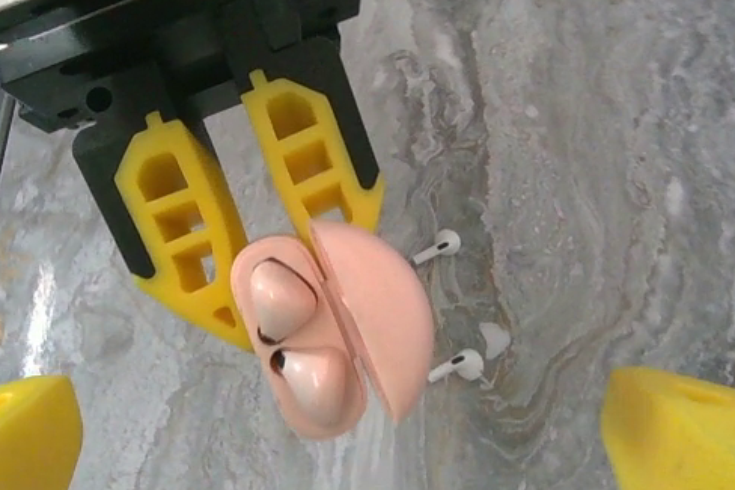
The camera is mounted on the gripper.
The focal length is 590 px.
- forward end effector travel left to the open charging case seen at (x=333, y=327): 0.036 meters
